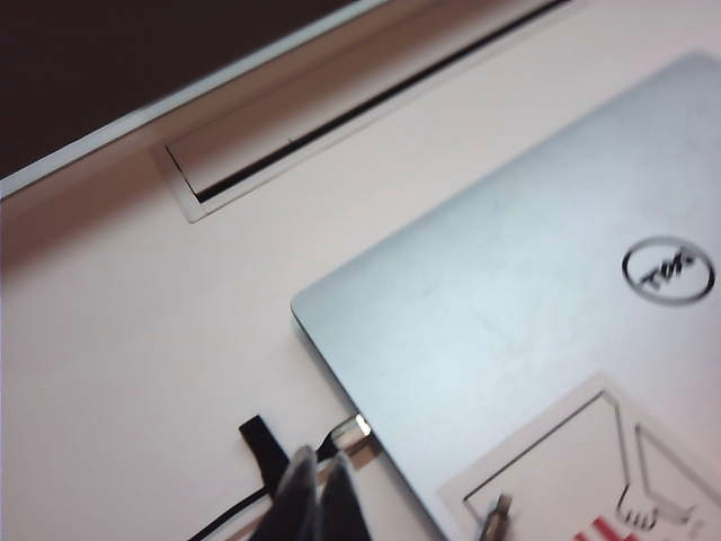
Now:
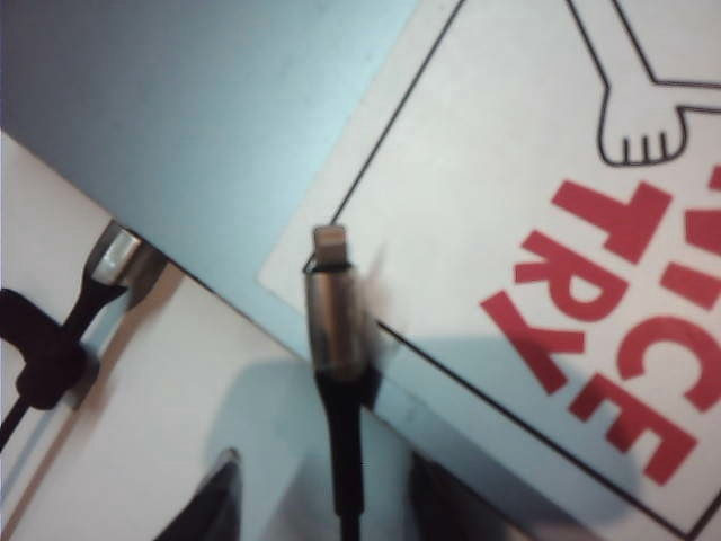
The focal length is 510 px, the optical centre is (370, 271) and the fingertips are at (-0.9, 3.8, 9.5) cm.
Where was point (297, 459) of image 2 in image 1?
out of view
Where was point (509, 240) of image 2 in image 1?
[569, 532]
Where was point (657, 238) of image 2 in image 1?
out of view
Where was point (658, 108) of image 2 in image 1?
[647, 505]
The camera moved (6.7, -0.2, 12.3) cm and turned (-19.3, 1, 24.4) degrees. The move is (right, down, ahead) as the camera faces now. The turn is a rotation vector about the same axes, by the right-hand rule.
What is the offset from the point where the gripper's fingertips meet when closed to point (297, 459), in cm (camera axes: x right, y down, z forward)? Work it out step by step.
Same point in image 1: out of view, so can't triangulate
Depth ~ 11.8 cm
Right of the camera = (x - centre x) * depth / focal length = (297 - 370) * 11.8 / 510 = -1.7 cm
Down from the camera = (y - centre y) * depth / focal length = (459 - 271) * 11.8 / 510 = 4.3 cm
Offset = (right, down, depth) - fingertips = (-1.7, 4.3, 11.8) - (-0.9, 3.8, 9.5) = (-0.8, 0.5, 2.3) cm
Between the fingers? no
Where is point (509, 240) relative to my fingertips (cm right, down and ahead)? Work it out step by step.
Same point in image 1: (569, 532)
Lens distortion: small
Corrected for the turn = (569, 532) rotated by (19.3, -1, -24.4) degrees = (592, 253)
Shift in x = 592 - 509 = 83 px
Pixels from centre = 592 - 370 = 222 px
Depth = (focal length * move right - pixels from centre * move ahead) / shift = (510 * 6.7 - 222 * 12.3) / 83 = (3417 - 2730.6) / 83 = 686.4 / 83 = 8.3 cm
Right of the camera = (x - centre x) * depth / focal length = (509 - 370) * 8.3 / 510 = 2.3 cm
Down from the camera = (y - centre y) * depth / focal length = (240 - 271) * 8.3 / 510 = -0.5 cm
Offset = (right, down, depth) - fingertips = (2.3, -0.5, 8.3) - (-0.9, 3.8, 9.5) = (3.2, -4.3, -1.2) cm
Between the fingers? no
